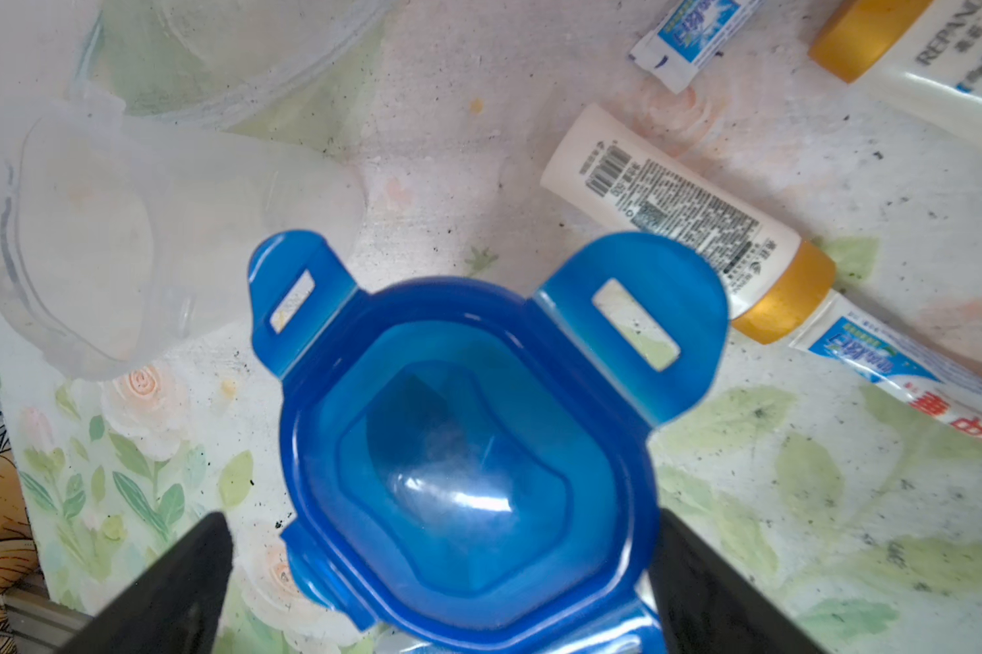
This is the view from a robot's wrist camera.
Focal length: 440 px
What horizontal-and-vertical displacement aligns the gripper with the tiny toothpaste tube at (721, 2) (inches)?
4.5 in to the right / 4.0 in up

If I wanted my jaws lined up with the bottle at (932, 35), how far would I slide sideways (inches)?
6.6 in to the right

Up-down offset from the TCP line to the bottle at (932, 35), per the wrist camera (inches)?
3.5 in up

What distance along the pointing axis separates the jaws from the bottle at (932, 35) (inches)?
4.3 in

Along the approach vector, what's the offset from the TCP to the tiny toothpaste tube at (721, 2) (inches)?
5.6 in

